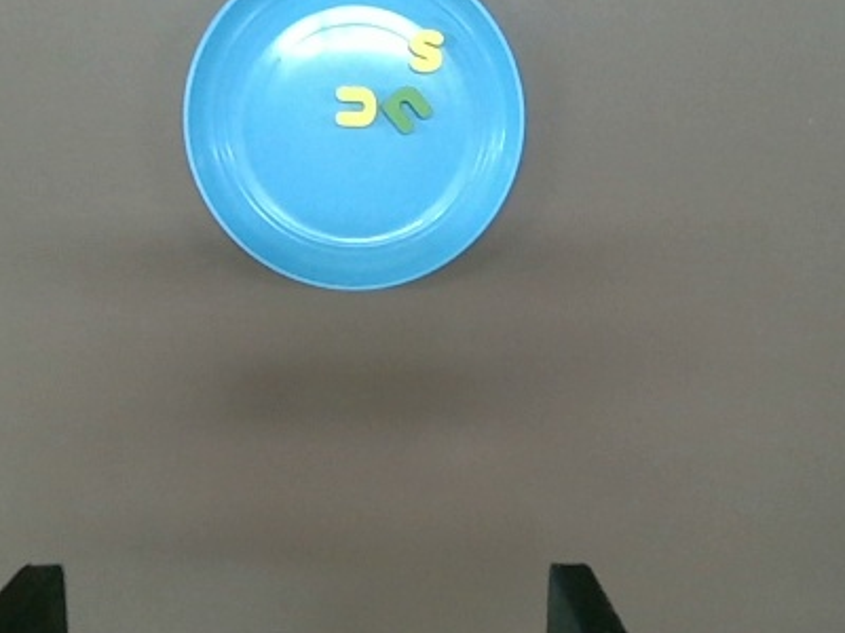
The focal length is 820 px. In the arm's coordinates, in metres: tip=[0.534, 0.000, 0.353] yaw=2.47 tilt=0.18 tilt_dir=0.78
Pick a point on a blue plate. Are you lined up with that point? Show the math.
Blue plate: at (358, 93)
Spot straight below the gripper: (356, 222)
Gap right in the picture ≈ 0.002 m
Gap up in the picture ≈ 0.077 m
Picture right, in the arm's axes = (cos(yaw), sin(yaw)) = (cos(2.47), sin(2.47)) = (-0.783, 0.622)
Picture up, in the arm's axes = (-sin(yaw), cos(yaw)) = (-0.622, -0.783)
Move = gap right × picture right + gap up × picture up = 0.002 × (-0.783, 0.622) + 0.077 × (-0.622, -0.783) = (-0.049, -0.059) m
Goal = tip + move = (0.534, 0.000) + (-0.049, -0.059) = (0.485, -0.059) m
Length of the move = √((-0.049)² + (-0.059)²) = 0.077 m
Lined up (within 0.02 m)? 0.077 ≥ 0.02, so no
